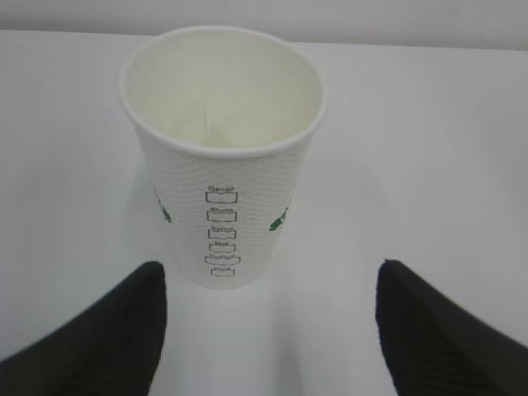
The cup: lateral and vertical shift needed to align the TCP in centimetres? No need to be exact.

Left 2 centimetres; up 3 centimetres.

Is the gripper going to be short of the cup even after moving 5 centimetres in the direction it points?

No.

